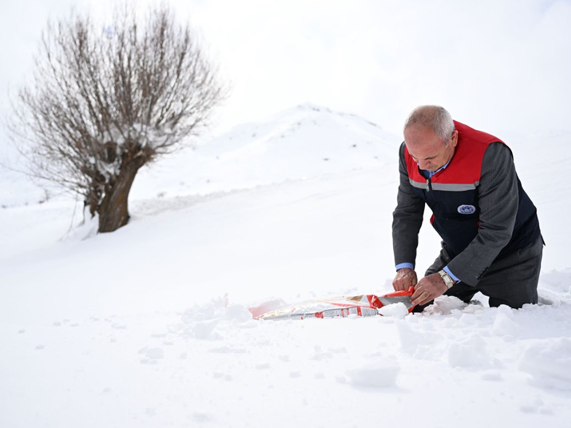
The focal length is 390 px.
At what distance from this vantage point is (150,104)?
8.11 meters

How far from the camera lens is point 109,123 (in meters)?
7.81

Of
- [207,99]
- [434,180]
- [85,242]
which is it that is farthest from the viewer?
[207,99]

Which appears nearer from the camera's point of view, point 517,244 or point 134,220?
point 517,244

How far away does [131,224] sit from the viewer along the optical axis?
8299 mm

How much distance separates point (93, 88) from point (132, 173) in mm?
1824

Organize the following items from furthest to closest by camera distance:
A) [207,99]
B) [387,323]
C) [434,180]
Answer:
[207,99] → [434,180] → [387,323]

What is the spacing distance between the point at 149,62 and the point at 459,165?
305 inches

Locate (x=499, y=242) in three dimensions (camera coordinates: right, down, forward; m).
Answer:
(1.07, 0.14, 1.94)

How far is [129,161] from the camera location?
8187 millimetres

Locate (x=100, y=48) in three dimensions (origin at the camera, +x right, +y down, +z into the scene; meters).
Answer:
(-3.75, -3.36, 7.92)

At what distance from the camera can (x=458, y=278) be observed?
2015mm

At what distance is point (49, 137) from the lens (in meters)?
7.93

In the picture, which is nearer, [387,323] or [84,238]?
[387,323]

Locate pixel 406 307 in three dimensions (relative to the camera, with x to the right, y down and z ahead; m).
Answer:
(0.67, 0.52, 2.16)

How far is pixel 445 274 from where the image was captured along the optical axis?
2.03 metres

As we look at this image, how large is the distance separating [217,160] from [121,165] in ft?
40.2

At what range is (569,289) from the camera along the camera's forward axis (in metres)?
2.49

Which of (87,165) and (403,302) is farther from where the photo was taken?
(87,165)

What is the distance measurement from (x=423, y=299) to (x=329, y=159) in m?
17.6

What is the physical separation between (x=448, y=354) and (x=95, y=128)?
27.1 feet

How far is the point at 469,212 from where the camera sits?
2.08 m

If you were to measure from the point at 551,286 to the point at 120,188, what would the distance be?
765 cm
